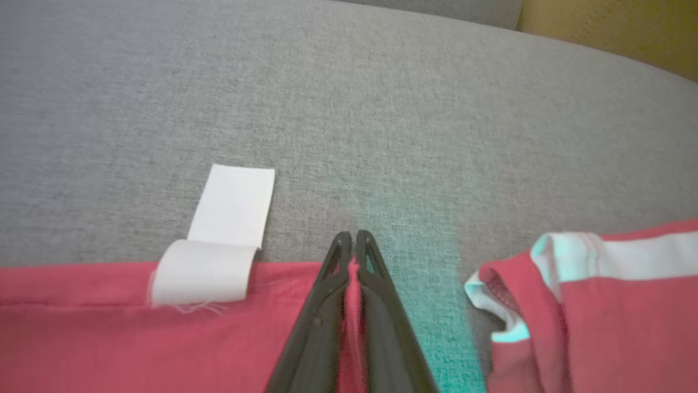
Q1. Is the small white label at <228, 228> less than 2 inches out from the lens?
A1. no

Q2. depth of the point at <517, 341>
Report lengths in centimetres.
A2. around 8.1 centimetres

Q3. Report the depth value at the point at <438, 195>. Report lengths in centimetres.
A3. around 11.7 centimetres

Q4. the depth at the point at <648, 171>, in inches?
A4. around 5.7 inches

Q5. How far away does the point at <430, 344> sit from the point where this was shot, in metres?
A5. around 0.096 metres

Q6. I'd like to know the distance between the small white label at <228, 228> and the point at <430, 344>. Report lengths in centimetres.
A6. around 8.4 centimetres

